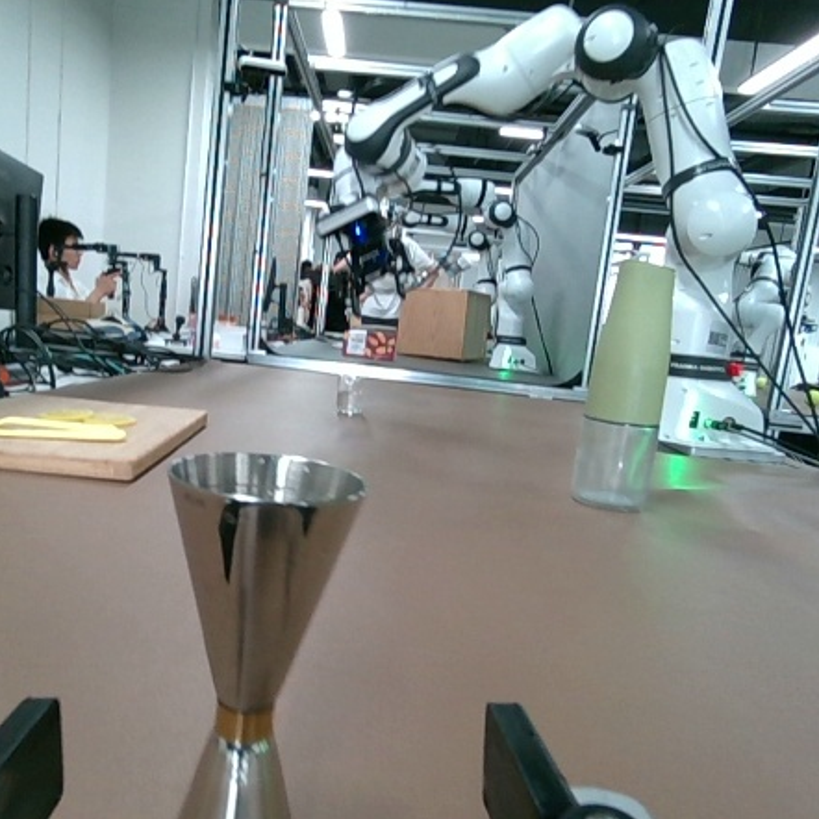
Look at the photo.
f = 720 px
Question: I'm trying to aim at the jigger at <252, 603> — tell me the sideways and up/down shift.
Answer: 0.005 m to the left and 0.028 m up

